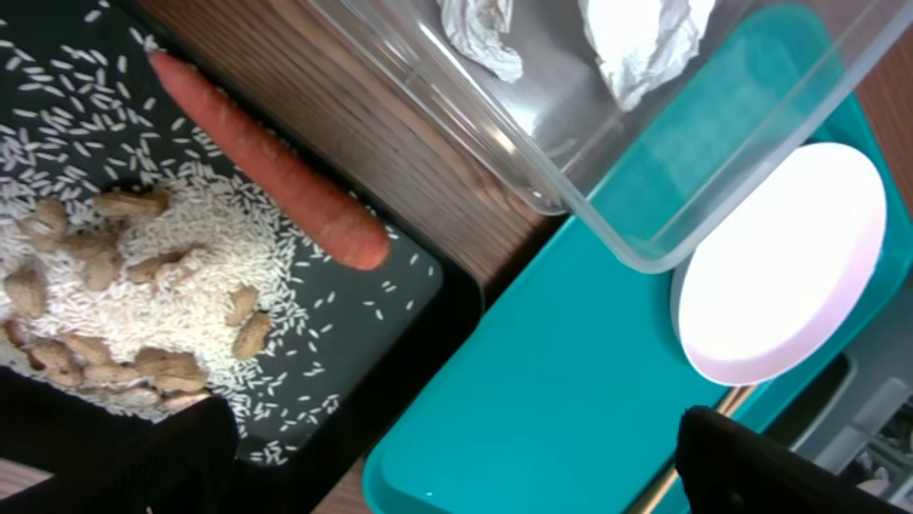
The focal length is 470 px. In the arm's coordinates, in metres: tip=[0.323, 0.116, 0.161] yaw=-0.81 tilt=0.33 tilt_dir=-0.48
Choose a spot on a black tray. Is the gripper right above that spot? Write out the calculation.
Black tray: at (59, 429)
Where the gripper would land: (365, 233)
Error right in the image ~ -0.153 m
Error up in the image ~ -0.094 m
Image right, in the arm's axes = (cos(yaw), sin(yaw)) = (cos(-0.81), sin(-0.81)) = (0.689, -0.724)
Image up, in the arm's axes = (-sin(yaw), cos(yaw)) = (0.724, 0.689)
Move = error right * image right + error up * image up = -0.153 * (0.689, -0.724) + (-0.094) * (0.724, 0.689) = (-0.173, 0.046) m
New position = tip + move = (0.323, 0.116) + (-0.173, 0.046) = (0.150, 0.162) m
Distance to move = sqrt((-0.173)**2 + 0.046**2) = 0.179 m
Lined up (within 0.02 m)? 0.179 >= 0.02, so no
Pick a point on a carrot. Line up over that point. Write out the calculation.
Carrot: at (331, 216)
Where the gripper would land: (365, 233)
Error right in the image ~ -0.015 m
Error up in the image ~ 0.009 m
Image right, in the arm's axes = (cos(yaw), sin(yaw)) = (cos(-0.81), sin(-0.81)) = (0.689, -0.724)
Image up, in the arm's axes = (-sin(yaw), cos(yaw)) = (0.724, 0.689)
Move = error right * image right + error up * image up = -0.015 * (0.689, -0.724) + 0.009 * (0.724, 0.689) = (-0.004, 0.017) m
New position = tip + move = (0.323, 0.116) + (-0.004, 0.017) = (0.319, 0.133) m
Distance to move = sqrt((-0.004)**2 + 0.017**2) = 0.017 m
Lined up before moving (within 0.02 m)? 0.017 < 0.02, so yes
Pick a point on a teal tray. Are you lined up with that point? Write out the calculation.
Teal tray: at (534, 433)
Where the gripper would land: (365, 233)
Error right in the image ~ 0.115 m
Error up in the image ~ -0.170 m
Image right, in the arm's axes = (cos(yaw), sin(yaw)) = (cos(-0.81), sin(-0.81)) = (0.689, -0.724)
Image up, in the arm's axes = (-sin(yaw), cos(yaw)) = (0.724, 0.689)
Move = error right * image right + error up * image up = 0.115 * (0.689, -0.724) + (-0.170) * (0.724, 0.689) = (-0.044, -0.200) m
New position = tip + move = (0.323, 0.116) + (-0.044, -0.200) = (0.279, -0.084) m
Distance to move = sqrt((-0.044)**2 + (-0.200)**2) = 0.205 m
Lined up (within 0.02 m)? 0.205 >= 0.02, so no
